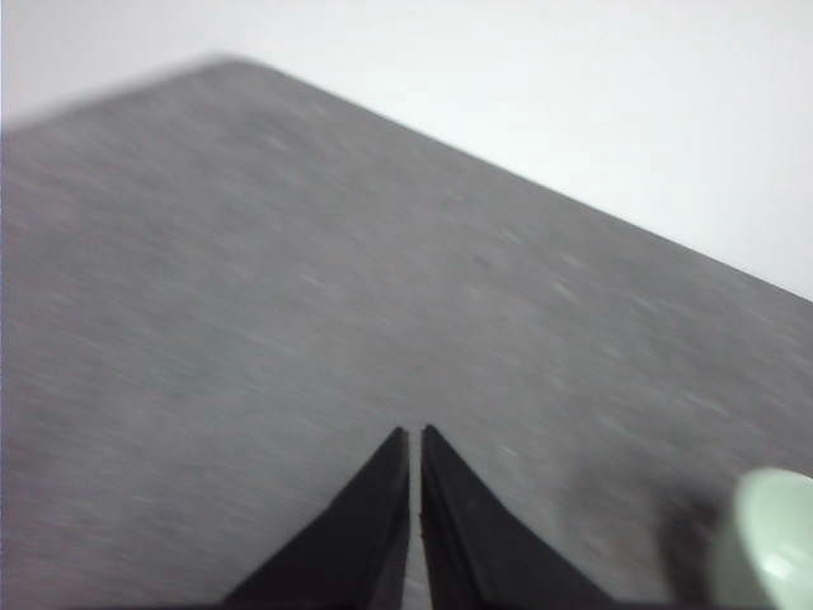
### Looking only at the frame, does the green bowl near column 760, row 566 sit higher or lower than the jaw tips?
Lower.

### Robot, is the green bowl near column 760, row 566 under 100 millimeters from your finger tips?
No.

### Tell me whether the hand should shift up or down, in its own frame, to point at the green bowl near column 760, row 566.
Down.

